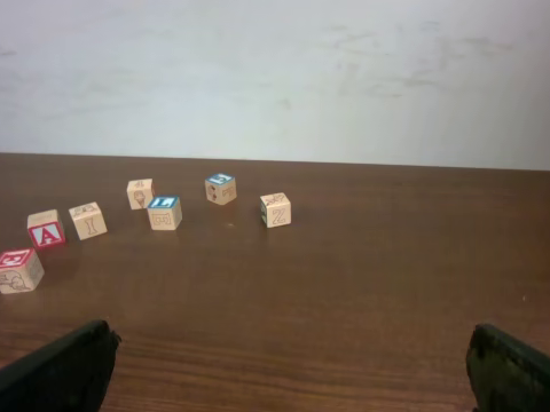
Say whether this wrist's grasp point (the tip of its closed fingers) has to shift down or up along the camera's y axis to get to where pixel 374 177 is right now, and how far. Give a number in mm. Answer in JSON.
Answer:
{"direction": "up", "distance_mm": 78}

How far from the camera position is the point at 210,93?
1.944ft

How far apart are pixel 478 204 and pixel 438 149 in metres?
0.132

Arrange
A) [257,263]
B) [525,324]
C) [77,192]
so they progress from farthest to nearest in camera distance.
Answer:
[77,192], [257,263], [525,324]

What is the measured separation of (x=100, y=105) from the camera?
2.063 ft

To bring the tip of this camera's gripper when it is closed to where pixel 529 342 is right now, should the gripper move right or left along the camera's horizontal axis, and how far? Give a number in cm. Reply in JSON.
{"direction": "right", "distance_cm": 20.4}

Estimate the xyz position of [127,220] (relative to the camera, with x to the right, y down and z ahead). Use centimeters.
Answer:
(-18.7, 1.8, 47.9)

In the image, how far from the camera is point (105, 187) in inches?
22.22

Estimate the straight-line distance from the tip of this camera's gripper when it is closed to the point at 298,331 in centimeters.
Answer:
23.0

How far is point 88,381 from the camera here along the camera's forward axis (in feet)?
0.282

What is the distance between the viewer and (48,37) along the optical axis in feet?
1.916

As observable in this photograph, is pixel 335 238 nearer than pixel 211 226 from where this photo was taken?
Yes

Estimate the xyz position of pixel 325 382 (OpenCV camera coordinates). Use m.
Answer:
(0.038, 0.130, 0.271)

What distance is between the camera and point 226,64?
568 mm

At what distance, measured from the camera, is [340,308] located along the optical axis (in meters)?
0.335

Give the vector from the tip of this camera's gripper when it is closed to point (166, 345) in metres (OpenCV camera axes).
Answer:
(-0.092, 0.080, 0.213)

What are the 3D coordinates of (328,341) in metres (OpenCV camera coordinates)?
(0.044, 0.111, 0.302)

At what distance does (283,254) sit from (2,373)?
345 millimetres

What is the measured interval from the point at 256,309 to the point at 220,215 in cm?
17.3

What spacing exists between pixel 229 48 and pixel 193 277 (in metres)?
0.354

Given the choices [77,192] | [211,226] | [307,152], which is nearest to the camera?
[211,226]

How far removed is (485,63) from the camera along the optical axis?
1.687ft

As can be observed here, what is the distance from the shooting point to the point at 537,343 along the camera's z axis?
291mm

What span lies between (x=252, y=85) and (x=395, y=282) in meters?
0.373

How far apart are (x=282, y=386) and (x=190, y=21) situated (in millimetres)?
502

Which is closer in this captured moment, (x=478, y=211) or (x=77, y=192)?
(x=478, y=211)

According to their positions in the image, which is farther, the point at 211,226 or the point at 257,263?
the point at 211,226
